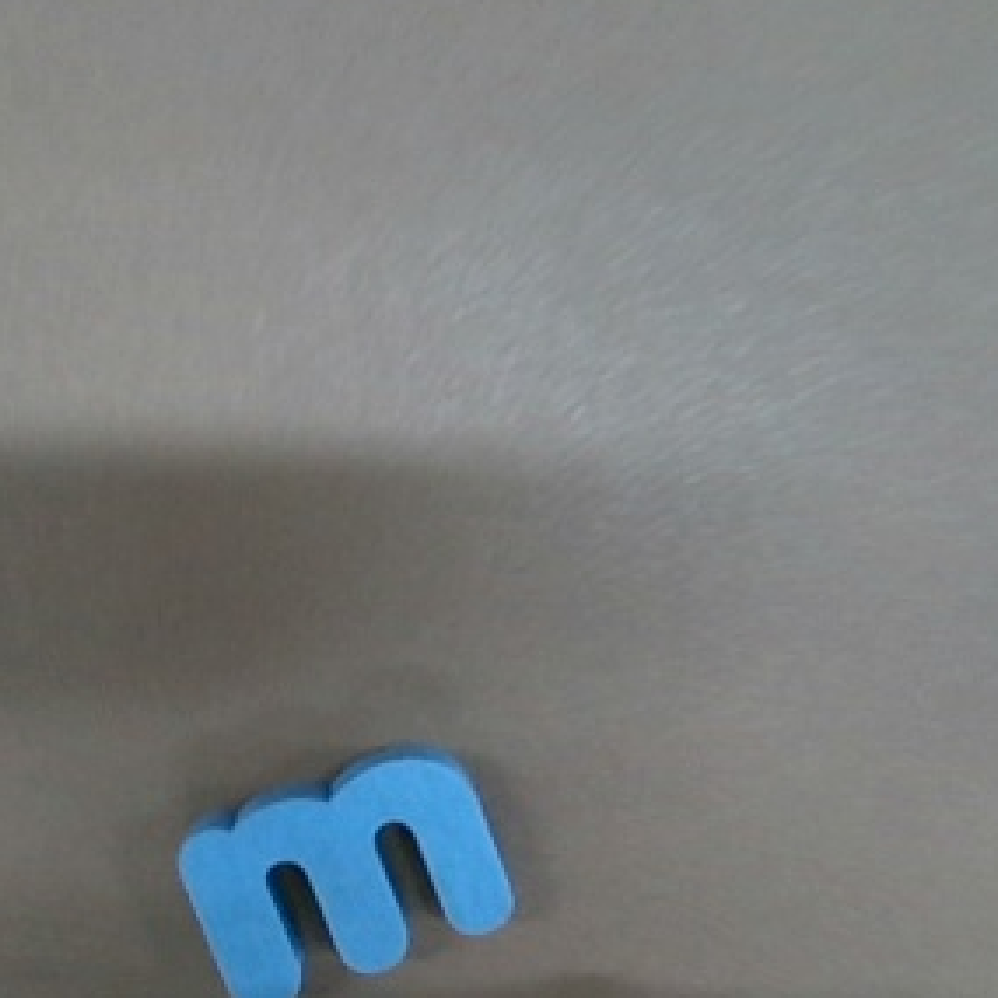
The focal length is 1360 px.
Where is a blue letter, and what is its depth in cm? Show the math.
Location: (306, 828)
Edge pixels: (312, 787), (380, 971)
Size in the image = sqrt((380 - 312)^2 + (971 - 787)^2) = 196 px
True size: about 2.3 cm
Distance = focal length * true size / size in the image = 1360 * 2.3 / 196 = 16.0 cm
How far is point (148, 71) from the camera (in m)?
0.155
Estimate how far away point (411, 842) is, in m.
0.165
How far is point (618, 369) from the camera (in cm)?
15.9
